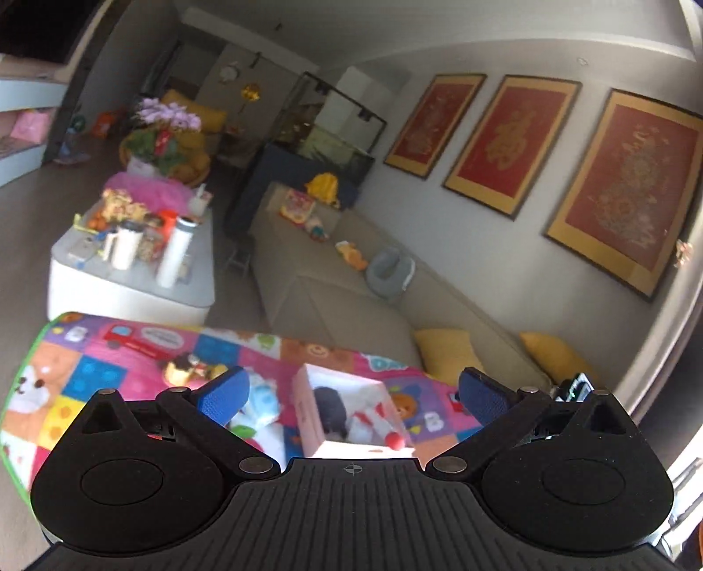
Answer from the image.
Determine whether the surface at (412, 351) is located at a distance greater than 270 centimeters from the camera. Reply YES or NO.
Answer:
NO
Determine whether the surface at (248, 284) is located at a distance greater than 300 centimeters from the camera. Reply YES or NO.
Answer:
NO
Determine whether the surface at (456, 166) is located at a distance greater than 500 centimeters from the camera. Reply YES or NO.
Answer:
NO
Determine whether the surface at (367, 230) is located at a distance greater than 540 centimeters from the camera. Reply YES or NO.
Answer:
NO
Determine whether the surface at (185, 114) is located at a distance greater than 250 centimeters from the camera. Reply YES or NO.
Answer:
NO
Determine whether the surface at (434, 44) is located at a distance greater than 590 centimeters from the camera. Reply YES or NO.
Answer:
NO
